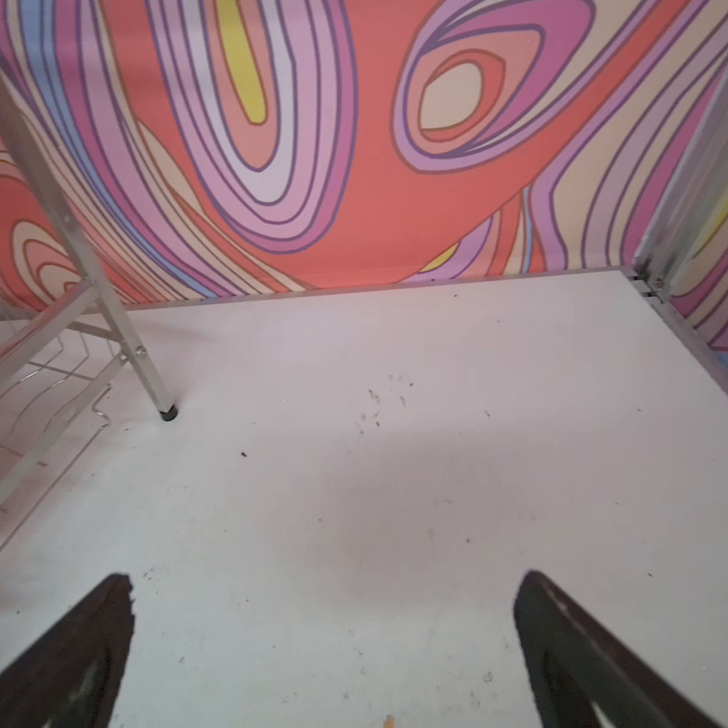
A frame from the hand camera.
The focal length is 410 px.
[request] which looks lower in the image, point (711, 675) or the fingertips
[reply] point (711, 675)
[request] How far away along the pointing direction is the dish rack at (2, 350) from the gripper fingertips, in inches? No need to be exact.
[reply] 6 inches
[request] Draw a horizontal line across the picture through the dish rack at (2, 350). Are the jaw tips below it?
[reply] yes
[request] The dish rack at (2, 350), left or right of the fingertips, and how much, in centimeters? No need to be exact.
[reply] left: 18 centimeters
